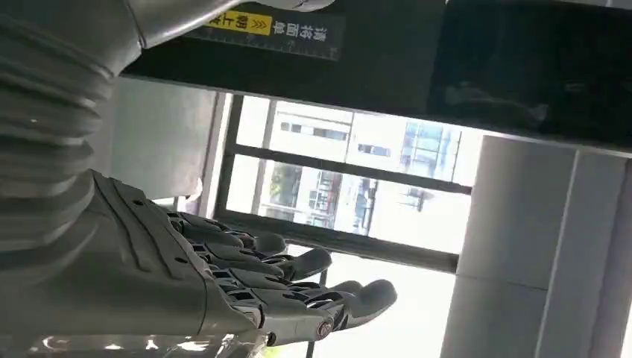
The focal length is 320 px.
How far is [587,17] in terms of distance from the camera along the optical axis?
1.044 feet

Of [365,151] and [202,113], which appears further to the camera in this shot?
[365,151]

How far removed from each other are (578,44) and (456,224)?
1971mm

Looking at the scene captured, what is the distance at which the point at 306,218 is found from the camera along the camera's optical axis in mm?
2273

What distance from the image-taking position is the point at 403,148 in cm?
219.5

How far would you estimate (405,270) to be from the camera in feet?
6.972

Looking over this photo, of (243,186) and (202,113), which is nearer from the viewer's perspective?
(202,113)

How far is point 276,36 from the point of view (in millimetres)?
356

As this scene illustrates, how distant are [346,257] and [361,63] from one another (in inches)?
76.77

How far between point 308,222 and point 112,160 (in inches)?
73.75

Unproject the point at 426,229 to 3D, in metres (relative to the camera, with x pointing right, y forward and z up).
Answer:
(0.736, 2.158, -0.319)

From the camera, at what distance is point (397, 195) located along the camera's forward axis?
219.3cm

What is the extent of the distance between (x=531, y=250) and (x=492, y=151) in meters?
0.600

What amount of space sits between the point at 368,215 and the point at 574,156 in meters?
1.214

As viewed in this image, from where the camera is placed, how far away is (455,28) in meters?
0.334

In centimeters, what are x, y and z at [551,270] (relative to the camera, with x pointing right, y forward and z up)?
(131.3, 178.3, -49.5)

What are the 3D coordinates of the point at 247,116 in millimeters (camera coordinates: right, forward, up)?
(-487, 2256, 454)

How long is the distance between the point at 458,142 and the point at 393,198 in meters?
0.567

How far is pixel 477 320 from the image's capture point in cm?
186.1

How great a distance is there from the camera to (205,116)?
71.7cm
